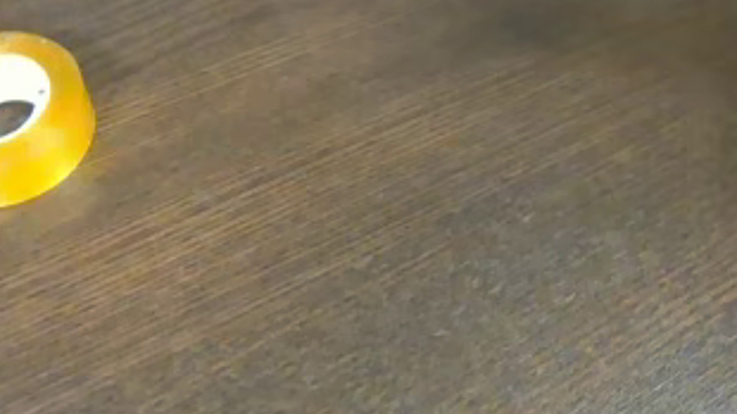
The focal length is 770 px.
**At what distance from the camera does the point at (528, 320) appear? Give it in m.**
0.222 metres

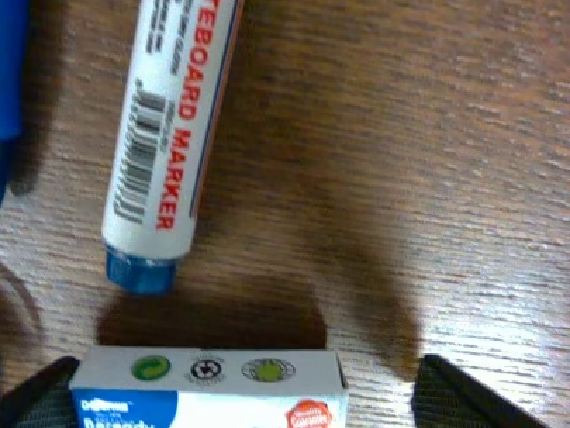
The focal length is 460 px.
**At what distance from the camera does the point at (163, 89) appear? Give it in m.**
0.068 metres

